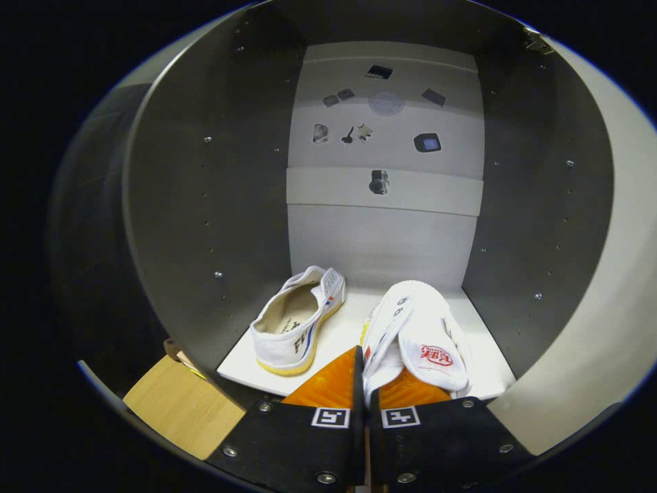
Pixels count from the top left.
Looking through the camera, the white shelf at (343, 329) is about 0.293 metres away.
The camera sees the open shoe cabinet at (535, 226) at a depth of 0.167 metres.
The distance separating the surface at (324, 359) and the white shelf at (343, 329) is roughly 0.071 metres.
The surface at (294, 196) lies at roughly 0.390 metres from the camera.
The straight-line distance between the open shoe cabinet at (535, 226) and the surface at (463, 216) is 0.171 metres.
